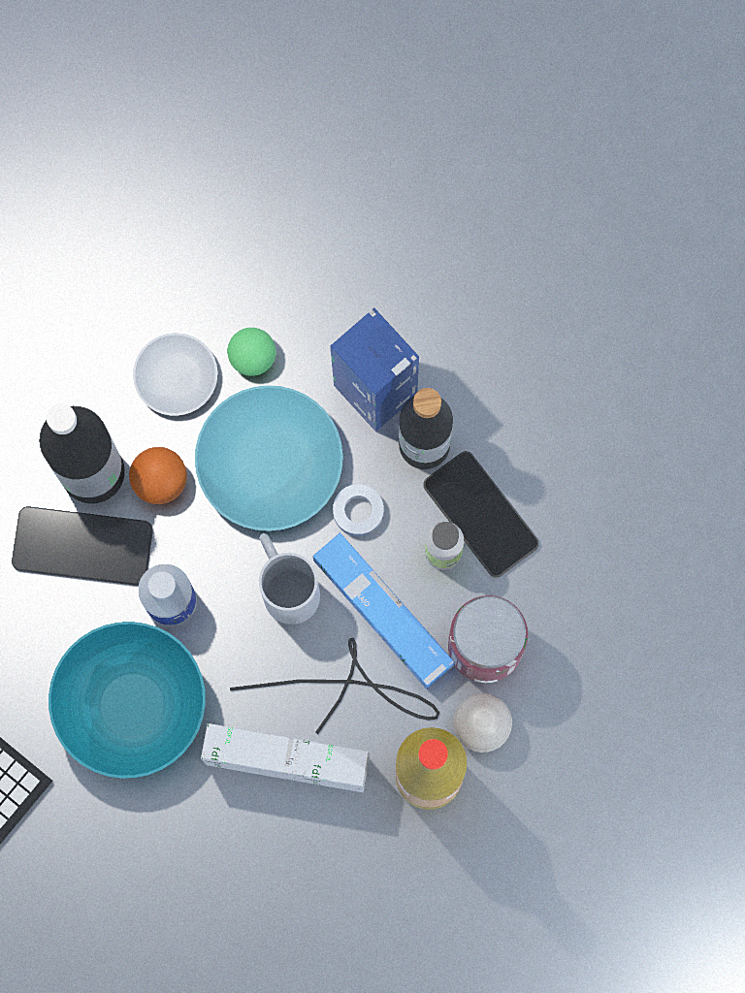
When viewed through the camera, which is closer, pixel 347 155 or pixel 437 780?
pixel 437 780

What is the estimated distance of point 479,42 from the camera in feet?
10.39

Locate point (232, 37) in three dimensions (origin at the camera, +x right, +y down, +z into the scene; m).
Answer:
(-0.168, -0.552, 3.172)

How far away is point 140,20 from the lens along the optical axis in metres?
3.18

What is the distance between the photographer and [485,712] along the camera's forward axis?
2.96m

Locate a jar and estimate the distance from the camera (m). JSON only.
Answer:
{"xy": [487, 638], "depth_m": 2.911}

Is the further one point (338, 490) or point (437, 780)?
point (338, 490)

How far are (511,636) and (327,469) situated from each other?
314mm

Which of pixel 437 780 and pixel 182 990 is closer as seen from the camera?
pixel 437 780

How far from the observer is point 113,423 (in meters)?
3.09

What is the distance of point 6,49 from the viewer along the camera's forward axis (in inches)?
124.82

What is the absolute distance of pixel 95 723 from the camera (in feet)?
9.90

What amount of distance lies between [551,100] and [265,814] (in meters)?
0.91

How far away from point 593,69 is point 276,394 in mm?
551

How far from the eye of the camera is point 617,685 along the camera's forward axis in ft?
9.93

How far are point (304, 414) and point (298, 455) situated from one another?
0.05 metres

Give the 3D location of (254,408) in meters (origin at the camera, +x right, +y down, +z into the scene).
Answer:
(-0.137, -0.102, 3.075)

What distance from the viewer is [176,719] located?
301.2cm
